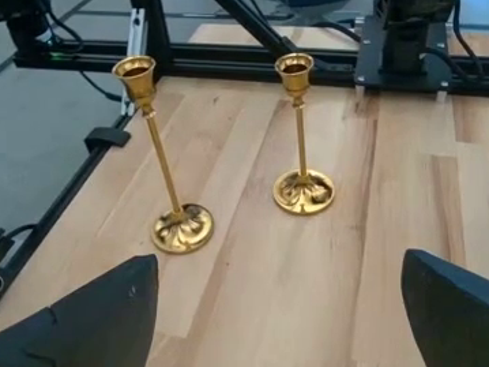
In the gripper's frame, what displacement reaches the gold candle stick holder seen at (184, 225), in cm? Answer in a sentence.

In the gripper frame, the offset from the fingertips to the gold candle stick holder seen at (184, 225) is 7.2cm to the left, 13.9cm down and 32.5cm forward.

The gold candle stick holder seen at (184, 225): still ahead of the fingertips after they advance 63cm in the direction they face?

No.

